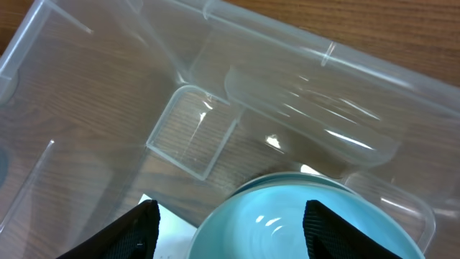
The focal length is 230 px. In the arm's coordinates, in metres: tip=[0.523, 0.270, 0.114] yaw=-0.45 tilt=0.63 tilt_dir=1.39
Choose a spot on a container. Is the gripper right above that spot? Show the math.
Container: at (182, 97)
Spot straight below the gripper: (253, 191)
Error right in the image ≈ -0.070 m
Error up in the image ≈ 0.090 m
Image right, in the arm's axes = (cos(yaw), sin(yaw)) = (cos(-0.45), sin(-0.45)) = (0.900, -0.435)
Image up, in the arm's axes = (-sin(yaw), cos(yaw)) = (0.435, 0.900)
Move = error right × image right + error up × image up = -0.070 × (0.900, -0.435) + 0.090 × (0.435, 0.900) = (-0.024, 0.111) m
New position = tip + move = (0.523, 0.270) + (-0.024, 0.111) = (0.499, 0.381) m
Length of the move = √((-0.024)² + 0.111²) = 0.114 m
Lined up (within 0.02 m)? 0.114 ≥ 0.02, so no
